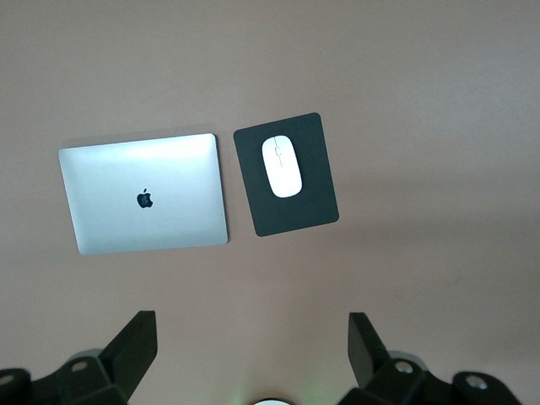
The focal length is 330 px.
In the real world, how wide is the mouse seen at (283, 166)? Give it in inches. Approximately 2.3 in
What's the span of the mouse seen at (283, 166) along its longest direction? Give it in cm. Approximately 11.4 cm
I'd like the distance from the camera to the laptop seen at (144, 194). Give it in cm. Approximately 62.5 cm
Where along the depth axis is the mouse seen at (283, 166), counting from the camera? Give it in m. Approximately 0.593 m
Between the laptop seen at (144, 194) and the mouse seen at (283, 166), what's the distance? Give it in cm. Approximately 27.0 cm
